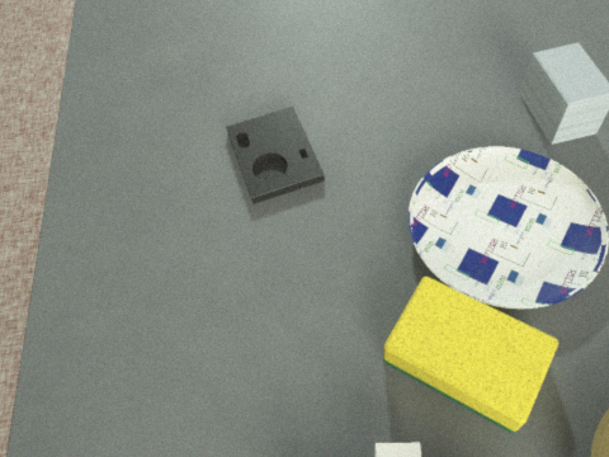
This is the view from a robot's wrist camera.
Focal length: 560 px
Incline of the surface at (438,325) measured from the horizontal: 0°
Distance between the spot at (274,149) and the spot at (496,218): 20.8 cm
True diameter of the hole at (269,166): 3.3 cm
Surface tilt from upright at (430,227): 70°
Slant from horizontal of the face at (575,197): 28°
